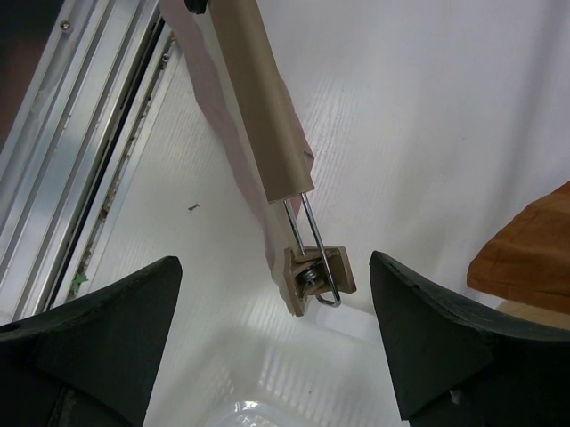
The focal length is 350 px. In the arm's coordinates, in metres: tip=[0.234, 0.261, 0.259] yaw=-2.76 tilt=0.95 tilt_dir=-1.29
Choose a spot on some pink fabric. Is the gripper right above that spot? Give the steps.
Pink fabric: pixel (202, 70)
Where the gripper would land: (251, 248)
Gap right in the picture ~ -0.054 m
Gap up in the picture ~ 0.191 m
Picture right, in the arm's axes = (cos(yaw), sin(yaw)) = (cos(-2.76), sin(-2.76)) = (-0.928, -0.372)
Picture up, in the arm's axes = (-sin(yaw), cos(yaw)) = (0.372, -0.928)
Move = gap right * picture right + gap up * picture up = -0.054 * (-0.928, -0.372) + 0.191 * (0.372, -0.928) = (0.121, -0.157) m
New position = tip + move = (0.234, 0.261) + (0.121, -0.157) = (0.355, 0.104) m
Distance to move = sqrt(0.121**2 + (-0.157)**2) = 0.198 m
Lined up (within 0.02 m)? 0.198 >= 0.02, so no
